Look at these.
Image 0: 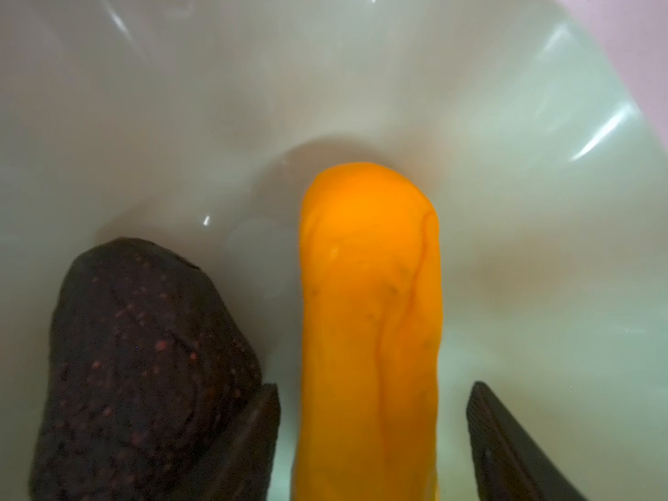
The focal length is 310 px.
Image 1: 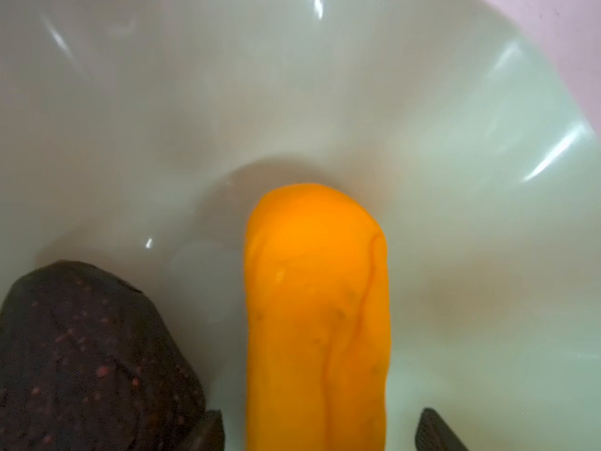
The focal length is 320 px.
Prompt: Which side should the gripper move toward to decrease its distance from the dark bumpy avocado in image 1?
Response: Left.

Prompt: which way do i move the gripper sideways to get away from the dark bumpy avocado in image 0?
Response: Right.

